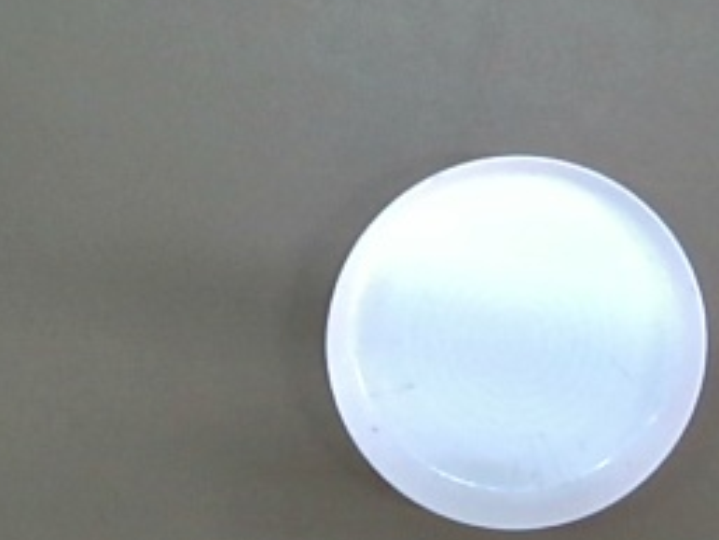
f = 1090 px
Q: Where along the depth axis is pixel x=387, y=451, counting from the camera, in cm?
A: Depth: 54.3 cm.
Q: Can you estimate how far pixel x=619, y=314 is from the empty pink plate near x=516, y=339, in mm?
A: About 53 mm apart.
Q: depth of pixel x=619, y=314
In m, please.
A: Around 0.528 m.
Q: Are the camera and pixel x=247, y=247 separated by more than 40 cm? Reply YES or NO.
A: YES
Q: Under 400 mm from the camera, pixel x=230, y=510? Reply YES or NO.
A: NO
